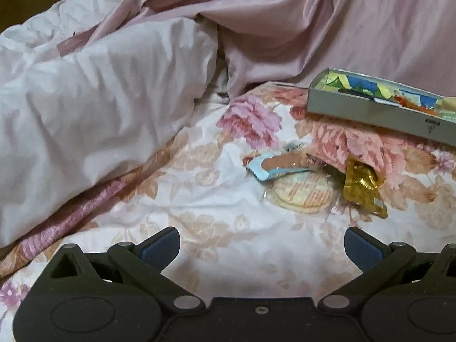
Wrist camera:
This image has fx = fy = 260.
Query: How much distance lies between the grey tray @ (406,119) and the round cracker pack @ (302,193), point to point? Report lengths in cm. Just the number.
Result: 17.7
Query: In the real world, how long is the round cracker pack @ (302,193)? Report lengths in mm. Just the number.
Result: 77
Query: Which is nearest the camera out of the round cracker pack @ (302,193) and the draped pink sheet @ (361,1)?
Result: round cracker pack
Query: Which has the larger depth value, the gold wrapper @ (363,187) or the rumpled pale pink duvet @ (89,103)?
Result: gold wrapper
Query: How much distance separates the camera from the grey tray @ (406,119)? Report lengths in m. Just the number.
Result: 0.296
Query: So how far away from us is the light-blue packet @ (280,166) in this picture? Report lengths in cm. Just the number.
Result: 29.6
